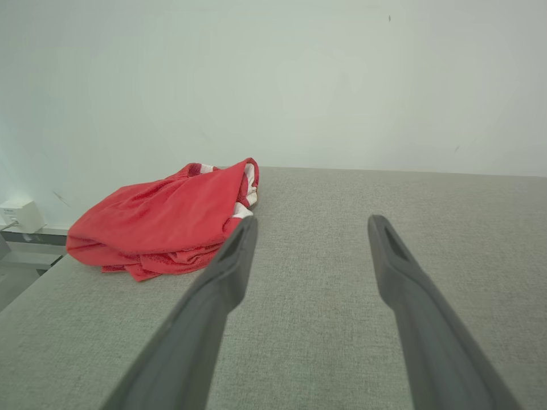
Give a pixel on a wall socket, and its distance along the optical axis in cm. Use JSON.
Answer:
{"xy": [21, 216], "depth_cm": 84.1}

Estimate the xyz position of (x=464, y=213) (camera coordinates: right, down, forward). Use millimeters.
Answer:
(234, 9, 306)

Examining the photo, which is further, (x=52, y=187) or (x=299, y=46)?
(x=52, y=187)

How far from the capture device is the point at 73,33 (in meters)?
0.625

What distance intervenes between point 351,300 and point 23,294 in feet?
1.054

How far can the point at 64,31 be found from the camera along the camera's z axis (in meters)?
0.626

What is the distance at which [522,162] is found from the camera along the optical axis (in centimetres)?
54.0

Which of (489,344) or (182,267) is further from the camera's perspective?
(182,267)

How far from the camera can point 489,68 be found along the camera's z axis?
485mm

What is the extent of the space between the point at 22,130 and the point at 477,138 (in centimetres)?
109.2

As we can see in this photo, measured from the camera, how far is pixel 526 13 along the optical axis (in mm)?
436

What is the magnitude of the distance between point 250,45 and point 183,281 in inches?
19.36

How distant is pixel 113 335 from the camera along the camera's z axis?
22.7cm

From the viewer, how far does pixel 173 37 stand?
58.7cm

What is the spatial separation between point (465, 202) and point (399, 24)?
0.373m

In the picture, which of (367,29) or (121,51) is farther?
(121,51)

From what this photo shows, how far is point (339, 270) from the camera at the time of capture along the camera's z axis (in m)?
0.249

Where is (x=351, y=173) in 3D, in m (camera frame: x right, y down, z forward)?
(0.129, -0.051, 0.441)
